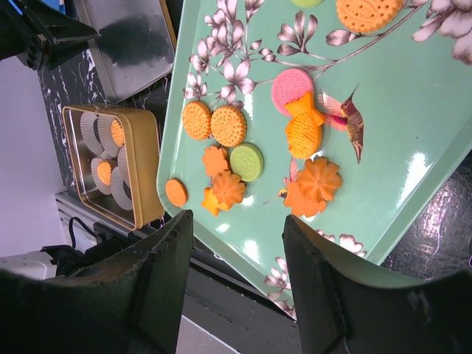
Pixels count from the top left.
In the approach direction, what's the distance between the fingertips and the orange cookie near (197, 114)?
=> 8.3 inches
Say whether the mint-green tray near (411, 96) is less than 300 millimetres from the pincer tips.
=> Yes
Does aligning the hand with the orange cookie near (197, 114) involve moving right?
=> No
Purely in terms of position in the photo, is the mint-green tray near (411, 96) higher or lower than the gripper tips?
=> Higher
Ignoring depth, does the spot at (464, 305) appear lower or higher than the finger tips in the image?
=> Lower
